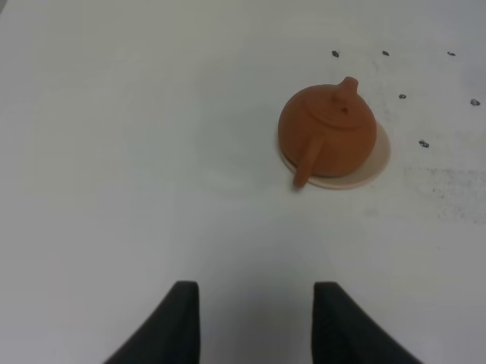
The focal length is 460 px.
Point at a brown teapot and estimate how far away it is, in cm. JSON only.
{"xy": [326, 123], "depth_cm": 38.3}
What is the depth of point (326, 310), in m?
0.104
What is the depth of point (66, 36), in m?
0.541
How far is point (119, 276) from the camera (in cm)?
36.2
